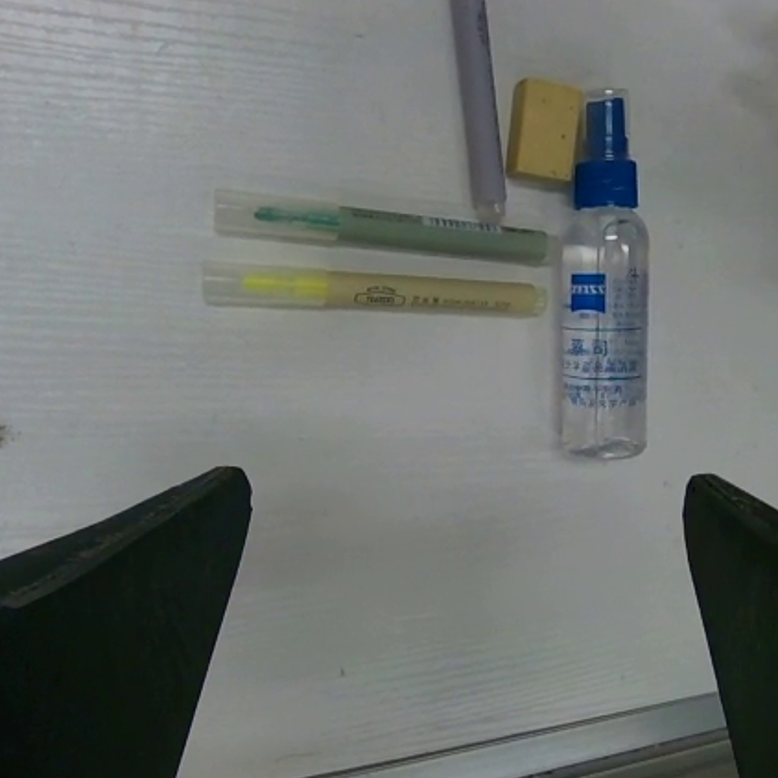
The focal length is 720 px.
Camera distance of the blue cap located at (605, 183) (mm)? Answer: Approximately 251mm.
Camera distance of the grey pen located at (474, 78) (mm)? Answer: Approximately 243mm.
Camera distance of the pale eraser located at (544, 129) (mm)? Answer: Approximately 250mm.
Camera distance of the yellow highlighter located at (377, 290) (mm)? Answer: Approximately 242mm.
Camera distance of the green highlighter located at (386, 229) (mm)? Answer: Approximately 240mm.
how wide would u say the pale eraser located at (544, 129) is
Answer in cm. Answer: It measures about 2.5cm.
